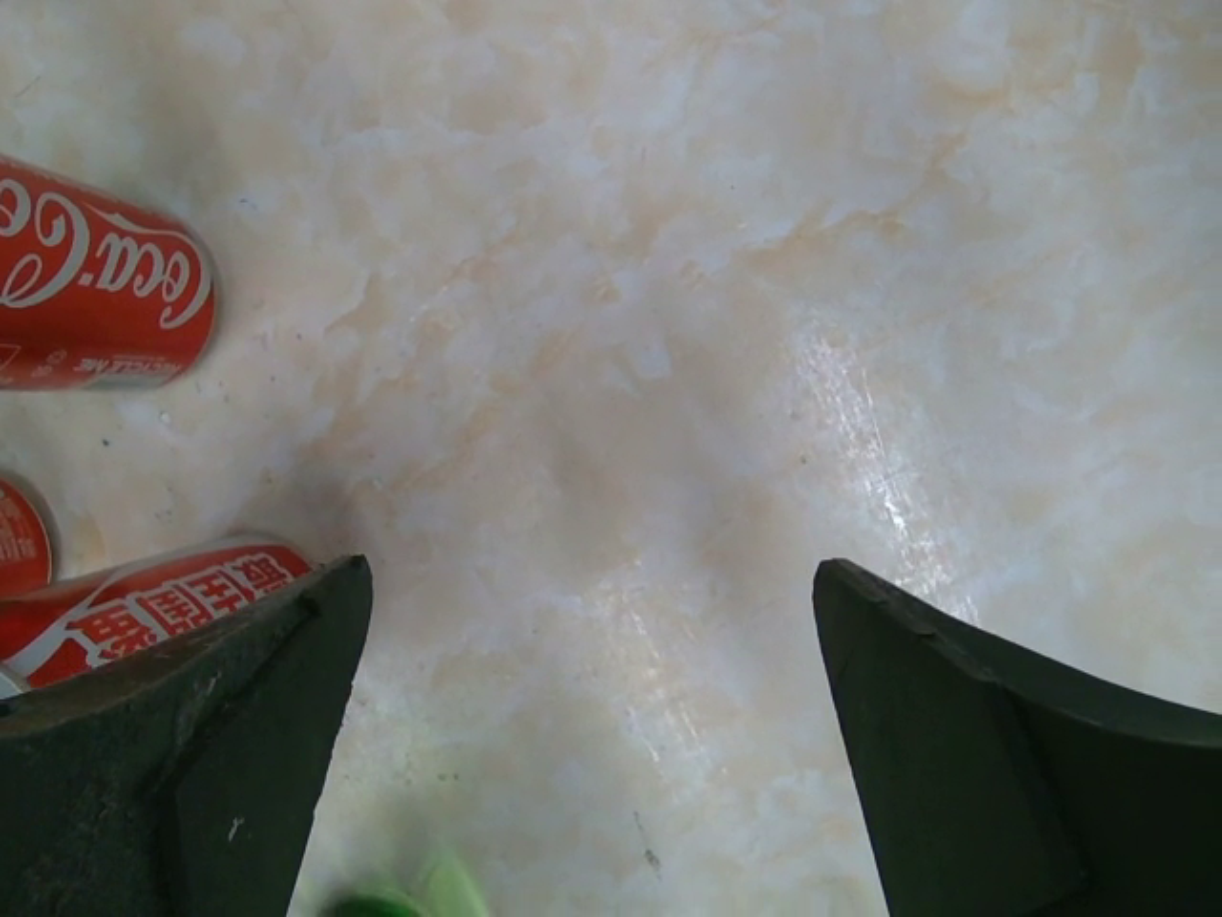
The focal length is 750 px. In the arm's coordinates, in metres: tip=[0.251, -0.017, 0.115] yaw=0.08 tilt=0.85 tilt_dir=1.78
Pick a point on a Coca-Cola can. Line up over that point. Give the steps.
Coca-Cola can: pixel (27, 562)
Spot straight below the gripper: (642, 514)
Error right in the image ≈ -0.216 m
Error up in the image ≈ -0.019 m
Image right, in the arm's axes = (cos(yaw), sin(yaw)) = (cos(0.08), sin(0.08)) = (0.997, 0.080)
Image up, in the arm's axes = (-sin(yaw), cos(yaw)) = (-0.080, 0.997)
Move = error right * image right + error up * image up = -0.216 * (0.997, 0.080) + (-0.019) * (-0.080, 0.997) = (-0.214, -0.036) m
Target = tip + move = (0.251, -0.017) + (-0.214, -0.036) = (0.037, -0.053) m
Length of the move = sqrt((-0.214)^2 + (-0.036)^2) = 0.217 m
Lined up before the move (within 0.02 m)? 0.217 >= 0.02, so no
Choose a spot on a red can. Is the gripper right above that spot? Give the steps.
Red can: pixel (107, 285)
Spot straight below the gripper: (642, 514)
Error right in the image ≈ -0.145 m
Error up in the image ≈ 0.068 m
Image right, in the arm's axes = (cos(yaw), sin(yaw)) = (cos(0.08), sin(0.08)) = (0.997, 0.080)
Image up, in the arm's axes = (-sin(yaw), cos(yaw)) = (-0.080, 0.997)
Move = error right * image right + error up * image up = -0.145 * (0.997, 0.080) + 0.068 * (-0.080, 0.997) = (-0.150, 0.056) m
Target = tip + move = (0.251, -0.017) + (-0.150, 0.056) = (0.101, 0.039) m
Length of the move = sqrt((-0.150)^2 + 0.056^2) = 0.160 m
Lined up (within 0.02 m)? 0.160 >= 0.02, so no
